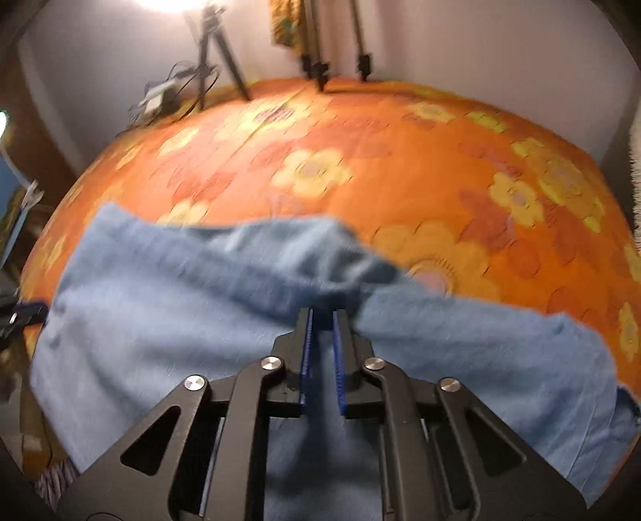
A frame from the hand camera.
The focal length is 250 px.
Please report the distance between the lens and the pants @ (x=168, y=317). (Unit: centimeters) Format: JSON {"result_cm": 12.6}
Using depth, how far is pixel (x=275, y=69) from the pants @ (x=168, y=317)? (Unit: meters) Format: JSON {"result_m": 0.471}
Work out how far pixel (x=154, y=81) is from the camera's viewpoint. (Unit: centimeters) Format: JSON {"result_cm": 39.8}
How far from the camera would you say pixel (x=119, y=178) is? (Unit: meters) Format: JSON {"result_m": 0.289}
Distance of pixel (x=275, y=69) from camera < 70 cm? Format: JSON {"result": true}
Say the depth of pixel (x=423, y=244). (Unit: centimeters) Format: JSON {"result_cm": 15.8}
